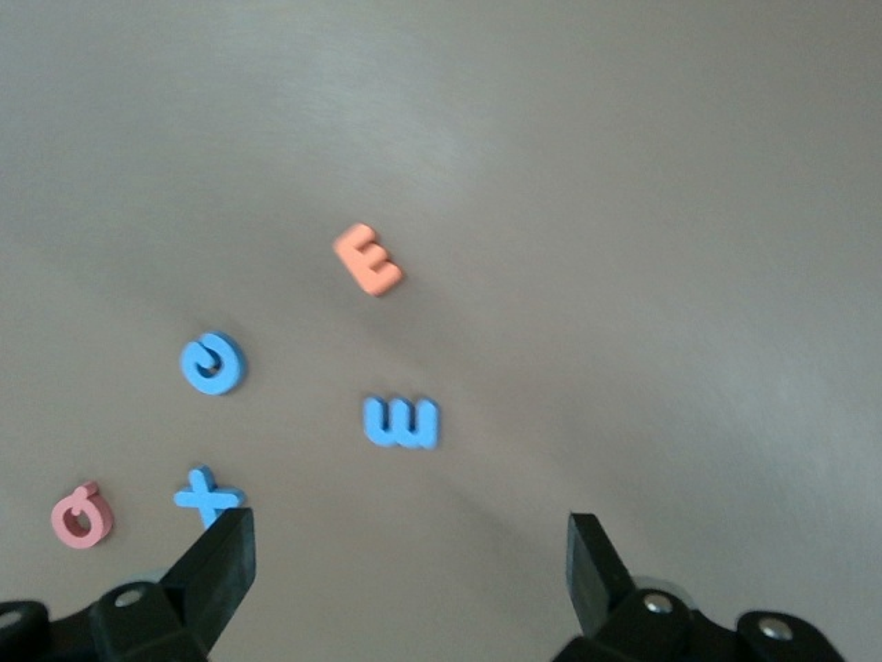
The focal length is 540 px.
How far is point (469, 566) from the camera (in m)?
0.29
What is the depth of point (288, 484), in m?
0.29
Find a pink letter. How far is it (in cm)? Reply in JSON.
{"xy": [80, 515], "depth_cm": 31.1}
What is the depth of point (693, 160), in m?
0.25
